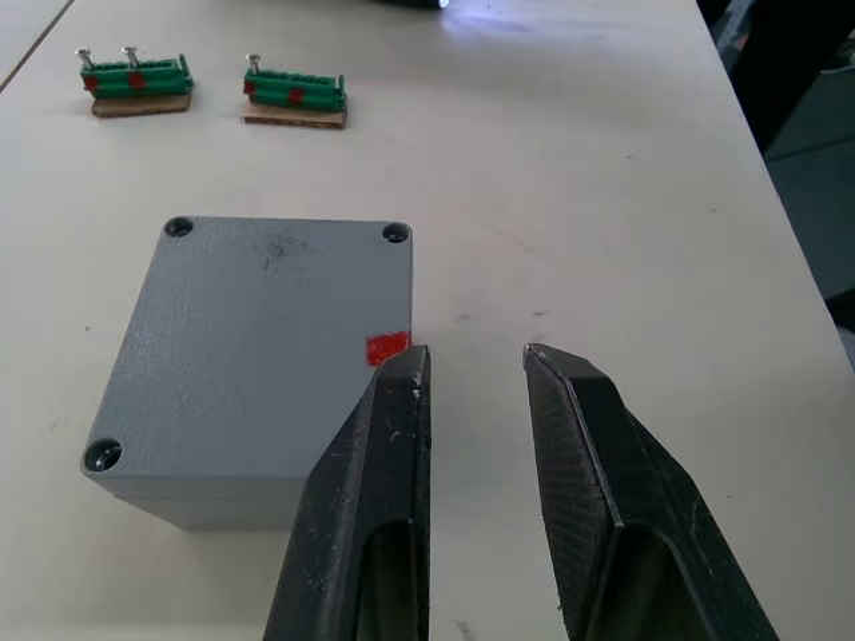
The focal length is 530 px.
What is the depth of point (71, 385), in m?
0.175
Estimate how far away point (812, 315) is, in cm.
21.4
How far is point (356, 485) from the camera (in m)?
0.063
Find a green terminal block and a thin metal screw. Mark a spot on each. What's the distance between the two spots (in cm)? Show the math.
Green terminal block: pixel (269, 87), depth ≈ 24.7 cm
Thin metal screw: pixel (128, 52), depth ≈ 23.5 cm
Gap across the image ≈ 6.2 cm
Depth gap = 24.7 − 23.5 = 1.2 cm
Distance = √(gap across the image² + depth gap²) = √(6.2² + 1.2²) = 6.3 cm
